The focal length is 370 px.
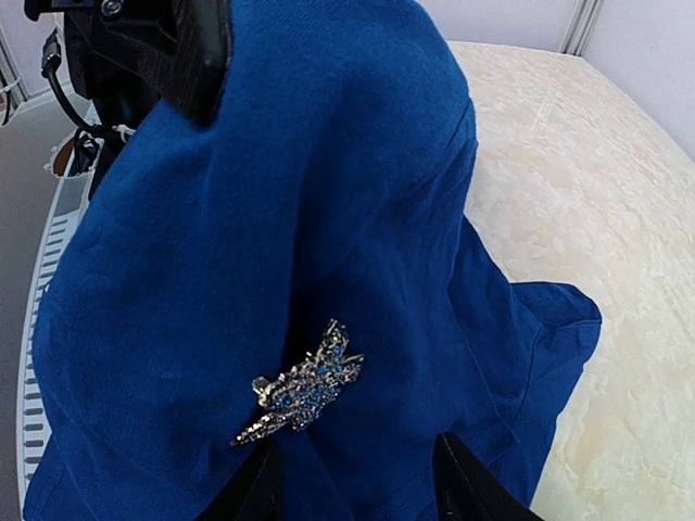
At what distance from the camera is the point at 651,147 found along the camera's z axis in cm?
40.3

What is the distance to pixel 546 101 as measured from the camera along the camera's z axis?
0.42 metres

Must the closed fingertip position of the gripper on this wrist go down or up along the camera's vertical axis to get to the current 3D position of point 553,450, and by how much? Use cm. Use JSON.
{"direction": "down", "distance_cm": 6.3}

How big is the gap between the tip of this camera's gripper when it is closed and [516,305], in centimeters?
17.2

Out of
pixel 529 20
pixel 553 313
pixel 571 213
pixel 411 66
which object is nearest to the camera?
pixel 411 66

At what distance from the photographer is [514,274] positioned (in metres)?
0.25

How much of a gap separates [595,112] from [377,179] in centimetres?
54.8

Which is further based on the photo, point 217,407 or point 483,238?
point 483,238

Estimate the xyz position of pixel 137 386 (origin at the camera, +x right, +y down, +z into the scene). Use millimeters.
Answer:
(-46, 27, 67)

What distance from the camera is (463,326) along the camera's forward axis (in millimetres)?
221

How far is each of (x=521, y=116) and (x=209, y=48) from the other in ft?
1.41

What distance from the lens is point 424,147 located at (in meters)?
0.07

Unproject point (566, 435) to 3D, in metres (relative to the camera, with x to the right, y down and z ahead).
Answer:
(0.136, 0.110, 0.187)

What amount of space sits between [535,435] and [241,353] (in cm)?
19.1

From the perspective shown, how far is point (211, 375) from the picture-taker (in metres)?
0.07

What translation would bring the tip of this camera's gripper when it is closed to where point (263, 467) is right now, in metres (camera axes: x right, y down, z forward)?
(-0.022, -0.003, -0.015)

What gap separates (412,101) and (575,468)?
0.23m

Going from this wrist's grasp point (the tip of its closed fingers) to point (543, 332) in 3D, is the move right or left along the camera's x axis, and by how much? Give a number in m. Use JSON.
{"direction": "right", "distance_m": 0.122}

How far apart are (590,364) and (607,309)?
5.4 cm

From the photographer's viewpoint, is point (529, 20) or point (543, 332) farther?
point (529, 20)

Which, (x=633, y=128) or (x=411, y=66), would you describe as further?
(x=633, y=128)

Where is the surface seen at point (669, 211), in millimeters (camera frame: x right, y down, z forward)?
(379, -59, 323)

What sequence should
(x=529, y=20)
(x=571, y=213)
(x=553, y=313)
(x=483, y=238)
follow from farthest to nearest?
(x=529, y=20) → (x=571, y=213) → (x=483, y=238) → (x=553, y=313)

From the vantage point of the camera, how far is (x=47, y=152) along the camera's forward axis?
303mm

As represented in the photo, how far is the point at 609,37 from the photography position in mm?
508

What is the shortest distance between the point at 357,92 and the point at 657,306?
335 millimetres

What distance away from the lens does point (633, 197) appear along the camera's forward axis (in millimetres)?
326
